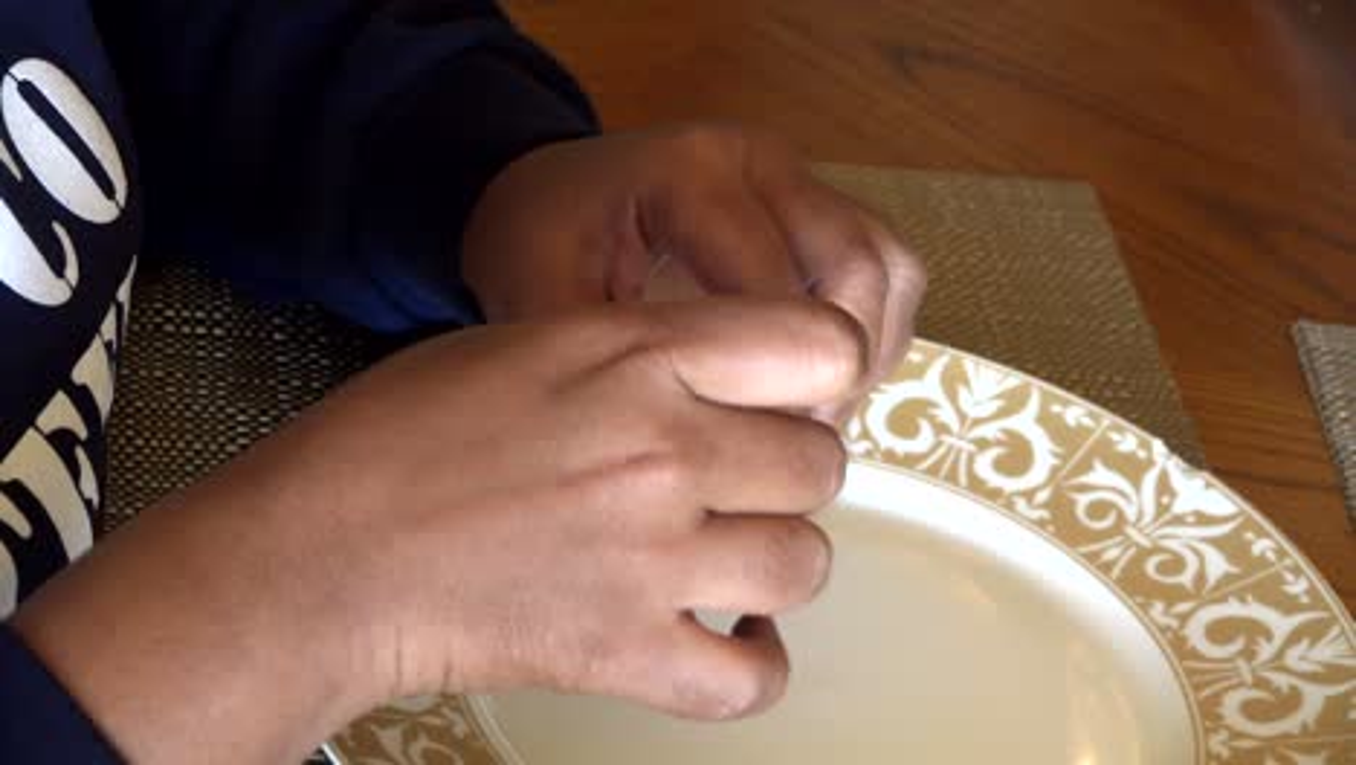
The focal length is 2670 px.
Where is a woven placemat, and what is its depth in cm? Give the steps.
Pixel: (974, 305)
Opposite edges: (123, 383), (1122, 279)
Span in the image = √((1122 - 123)² + (383 - 279)²) = 1004 px
True span ≈ 29.0 cm
Distance = focal length · true span / span in the image = 2670 · 29.0 / 1004 = 77.1 cm
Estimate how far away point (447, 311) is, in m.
0.707
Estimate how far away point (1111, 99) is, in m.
0.914
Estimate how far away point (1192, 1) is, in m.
0.988
